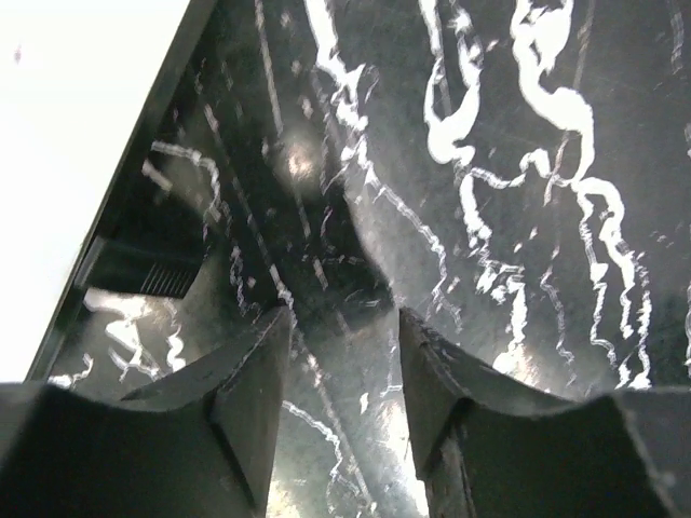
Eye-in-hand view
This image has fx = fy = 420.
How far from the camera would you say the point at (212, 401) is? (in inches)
2.7 in.

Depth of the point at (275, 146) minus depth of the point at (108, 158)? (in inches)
By about 1.3 in.

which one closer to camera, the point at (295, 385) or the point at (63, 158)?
The point at (63, 158) is closest.

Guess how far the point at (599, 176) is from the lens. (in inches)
6.5 in or so.

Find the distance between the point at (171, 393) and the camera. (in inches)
2.9 in or so.

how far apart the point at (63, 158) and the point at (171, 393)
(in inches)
About 2.5 in.

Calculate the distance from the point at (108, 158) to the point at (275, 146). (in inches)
Just about 2.0 in.

